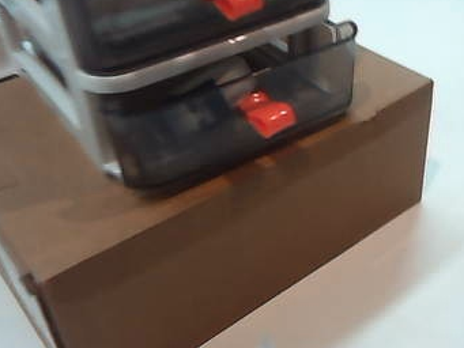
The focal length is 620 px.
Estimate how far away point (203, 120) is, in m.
0.276
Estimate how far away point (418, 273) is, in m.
0.359
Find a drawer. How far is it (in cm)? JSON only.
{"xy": [181, 129], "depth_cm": 27.2}
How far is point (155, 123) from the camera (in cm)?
26.5
